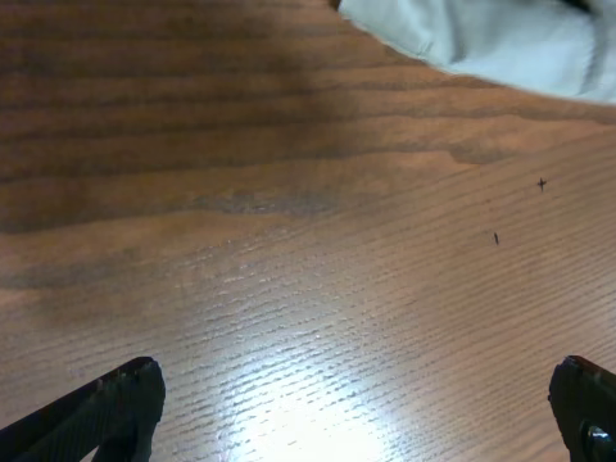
the shorts at 562,53 forward distance from tips along the gripper's pointing direction:
15 centimeters.
TCP centering move for the shorts at 562,53:
Right 10 centimeters; up 6 centimeters.
